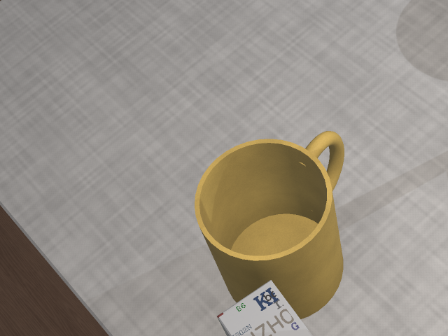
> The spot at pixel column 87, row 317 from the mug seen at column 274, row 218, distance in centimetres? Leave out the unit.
109
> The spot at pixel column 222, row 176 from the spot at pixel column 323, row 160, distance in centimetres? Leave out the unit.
12
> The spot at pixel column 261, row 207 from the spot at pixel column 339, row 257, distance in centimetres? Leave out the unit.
7
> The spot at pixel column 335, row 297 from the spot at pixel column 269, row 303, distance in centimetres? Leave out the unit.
11
